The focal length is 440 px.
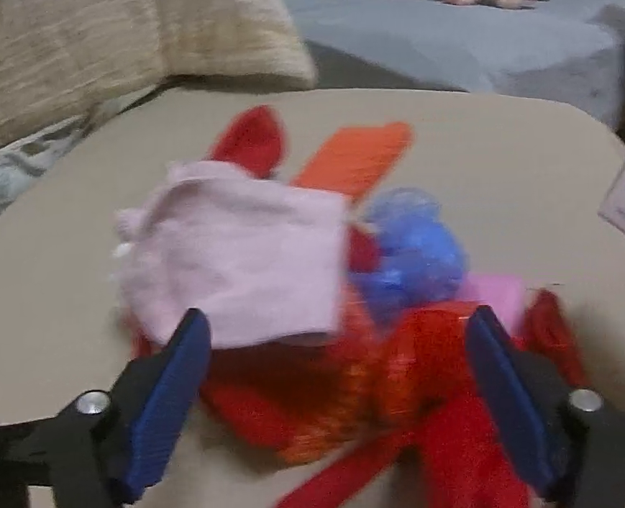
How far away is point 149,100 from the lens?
505 millimetres

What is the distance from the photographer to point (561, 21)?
0.935 meters

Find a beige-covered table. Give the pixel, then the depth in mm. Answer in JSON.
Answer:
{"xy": [15, 355], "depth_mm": 232}

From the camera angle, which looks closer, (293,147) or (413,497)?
(413,497)

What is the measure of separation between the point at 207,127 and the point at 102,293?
227 mm

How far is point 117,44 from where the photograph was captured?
0.426m

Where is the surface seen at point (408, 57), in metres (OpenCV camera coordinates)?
(0.174, -0.355, 0.735)

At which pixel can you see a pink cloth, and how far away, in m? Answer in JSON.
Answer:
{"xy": [238, 268], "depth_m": 0.157}

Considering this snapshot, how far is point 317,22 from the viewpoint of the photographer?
0.926m

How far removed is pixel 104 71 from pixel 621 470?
1.755ft

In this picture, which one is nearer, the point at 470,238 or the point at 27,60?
the point at 470,238

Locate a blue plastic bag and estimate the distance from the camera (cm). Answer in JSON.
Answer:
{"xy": [411, 254], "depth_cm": 22.8}

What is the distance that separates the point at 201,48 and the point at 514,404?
1.664ft

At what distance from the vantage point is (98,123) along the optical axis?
475mm

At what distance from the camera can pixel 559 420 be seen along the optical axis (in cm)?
7.1

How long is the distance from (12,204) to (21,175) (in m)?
1.312

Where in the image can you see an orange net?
(353,157)

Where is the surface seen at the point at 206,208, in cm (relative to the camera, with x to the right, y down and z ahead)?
(-4.2, -1.7, 17.0)

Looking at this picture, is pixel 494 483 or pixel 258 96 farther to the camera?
pixel 258 96

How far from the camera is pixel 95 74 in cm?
42.8

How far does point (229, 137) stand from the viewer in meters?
0.221
